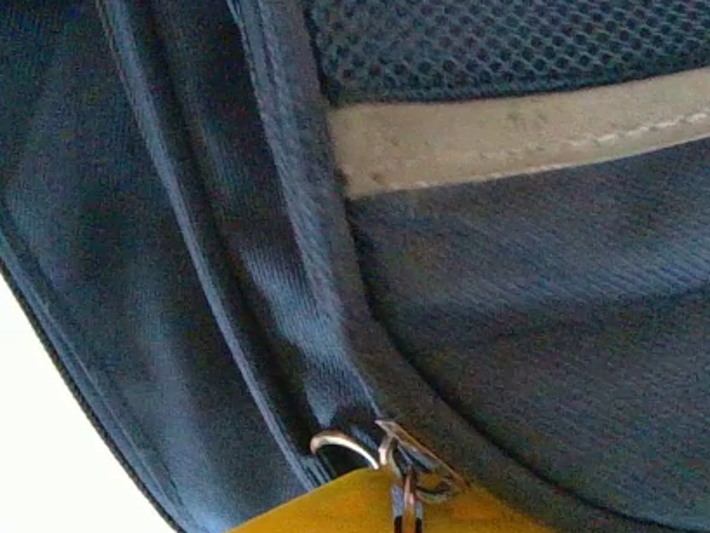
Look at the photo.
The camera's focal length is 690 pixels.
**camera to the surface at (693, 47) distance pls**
3.0 inches

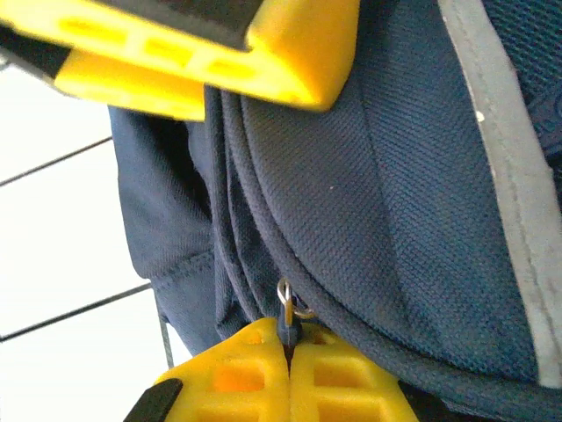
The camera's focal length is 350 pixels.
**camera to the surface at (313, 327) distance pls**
3.4 inches

